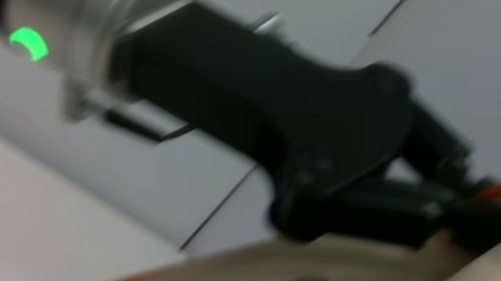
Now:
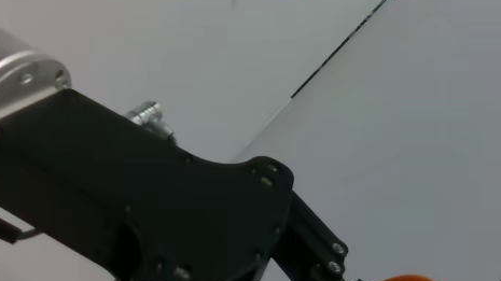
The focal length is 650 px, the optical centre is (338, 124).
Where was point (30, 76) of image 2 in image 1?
out of view
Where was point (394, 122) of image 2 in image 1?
[480, 49]
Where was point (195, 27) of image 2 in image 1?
out of view
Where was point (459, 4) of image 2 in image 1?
out of view
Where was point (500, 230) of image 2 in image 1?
out of view
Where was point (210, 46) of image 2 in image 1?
out of view
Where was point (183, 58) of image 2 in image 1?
out of view
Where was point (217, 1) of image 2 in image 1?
out of view
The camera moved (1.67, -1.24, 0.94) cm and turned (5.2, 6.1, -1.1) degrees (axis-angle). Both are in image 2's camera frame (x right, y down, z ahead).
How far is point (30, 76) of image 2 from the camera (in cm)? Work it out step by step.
Match in image 1: out of view, so can't triangulate
Depth by eye ≈ 21.0 cm
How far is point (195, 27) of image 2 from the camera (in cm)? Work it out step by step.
Match in image 1: out of view, so can't triangulate
Depth by eye ≈ 75.9 cm
